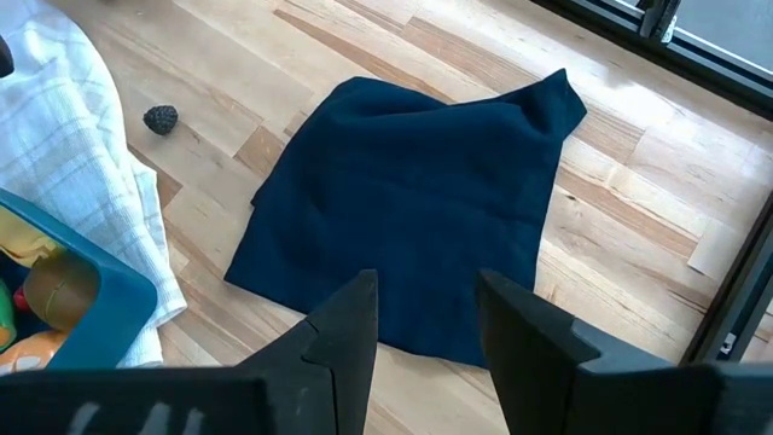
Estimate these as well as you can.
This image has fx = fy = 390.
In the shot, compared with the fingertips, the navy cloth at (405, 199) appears higher.
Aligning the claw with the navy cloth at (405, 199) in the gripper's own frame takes 0.1 inches left and 1.5 inches down.
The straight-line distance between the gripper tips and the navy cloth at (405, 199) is 7.9 inches.
